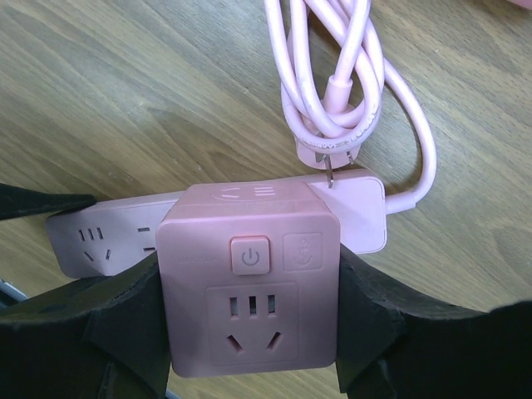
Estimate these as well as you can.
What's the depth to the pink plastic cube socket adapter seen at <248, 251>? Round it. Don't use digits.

ten centimetres

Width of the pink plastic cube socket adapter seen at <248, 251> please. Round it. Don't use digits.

six centimetres

